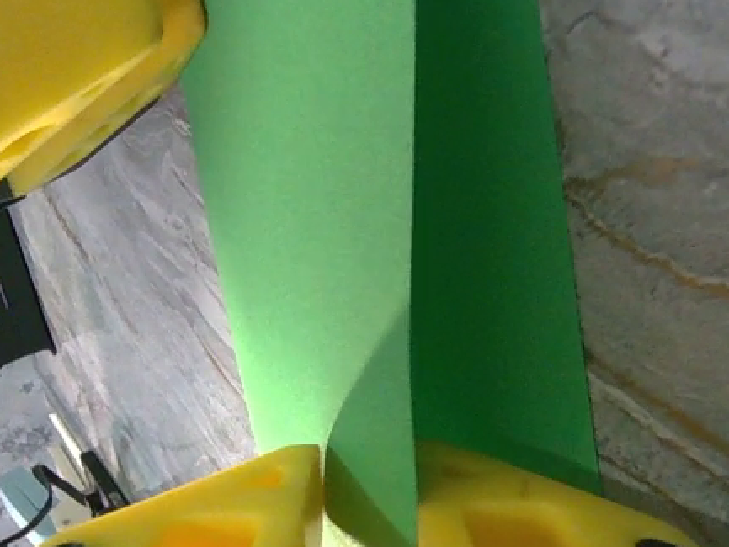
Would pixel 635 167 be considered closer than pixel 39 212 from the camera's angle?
Yes

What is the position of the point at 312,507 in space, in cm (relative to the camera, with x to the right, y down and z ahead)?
(-0.6, 2.9, 8.3)

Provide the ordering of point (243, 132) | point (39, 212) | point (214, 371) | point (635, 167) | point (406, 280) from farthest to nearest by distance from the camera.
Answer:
point (39, 212) → point (214, 371) → point (243, 132) → point (406, 280) → point (635, 167)

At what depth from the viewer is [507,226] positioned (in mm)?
79

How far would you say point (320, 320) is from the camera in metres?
0.119

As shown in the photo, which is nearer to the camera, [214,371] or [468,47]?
[468,47]

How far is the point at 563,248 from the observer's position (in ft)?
0.249

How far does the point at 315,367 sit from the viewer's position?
0.125 m

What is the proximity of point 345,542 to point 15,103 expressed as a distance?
2.99 inches

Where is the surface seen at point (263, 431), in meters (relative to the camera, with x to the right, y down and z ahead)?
(-0.025, 0.040, 0.169)

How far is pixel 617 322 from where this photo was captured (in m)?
0.075

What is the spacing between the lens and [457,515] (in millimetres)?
71

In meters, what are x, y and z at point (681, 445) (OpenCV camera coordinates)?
(0.035, 0.019, 0.075)

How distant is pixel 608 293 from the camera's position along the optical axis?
0.246 ft

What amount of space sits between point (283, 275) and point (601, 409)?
0.065 m

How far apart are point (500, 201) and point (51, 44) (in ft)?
0.223

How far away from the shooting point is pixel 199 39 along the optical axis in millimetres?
122

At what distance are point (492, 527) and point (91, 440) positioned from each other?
1.644 ft

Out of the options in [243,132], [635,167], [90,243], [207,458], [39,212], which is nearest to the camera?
[635,167]

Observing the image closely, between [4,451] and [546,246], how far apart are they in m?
0.761

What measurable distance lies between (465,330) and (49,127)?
7.4 cm

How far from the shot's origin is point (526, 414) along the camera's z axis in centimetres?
8.6

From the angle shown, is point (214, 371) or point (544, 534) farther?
point (214, 371)
